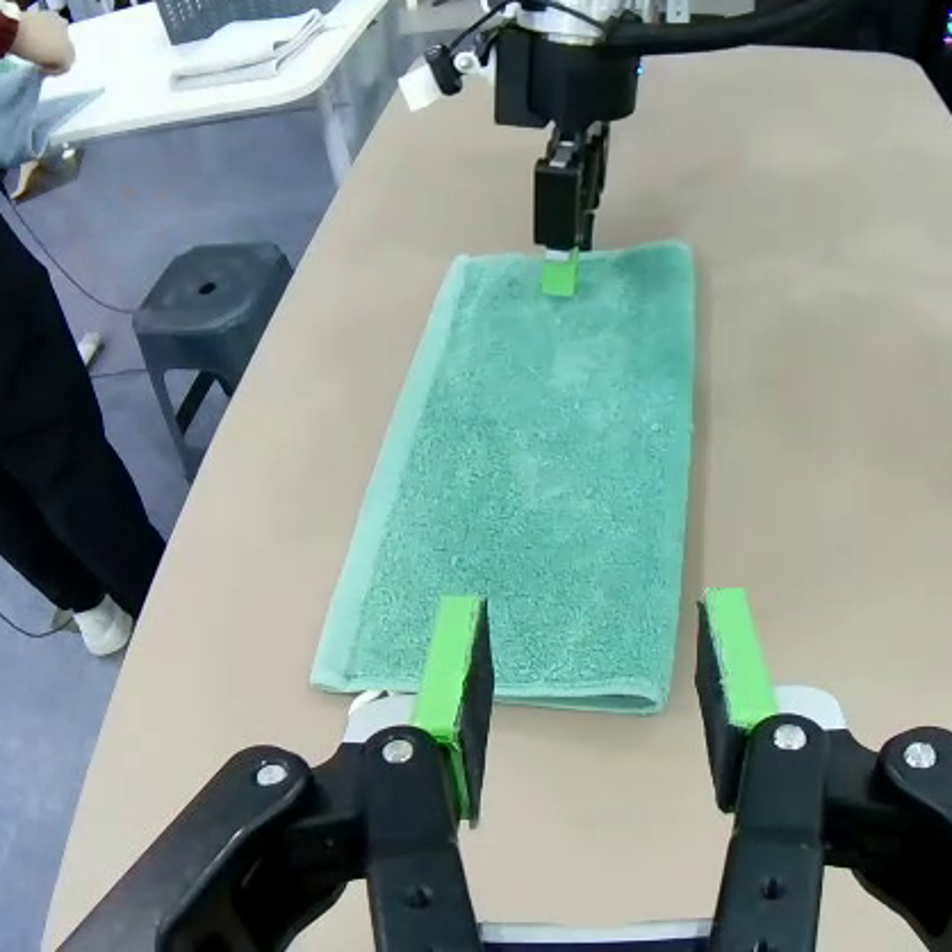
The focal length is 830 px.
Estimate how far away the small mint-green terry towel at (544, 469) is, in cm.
49.6
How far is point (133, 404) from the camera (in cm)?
181.4
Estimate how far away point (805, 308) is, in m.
0.568
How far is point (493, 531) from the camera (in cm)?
45.2
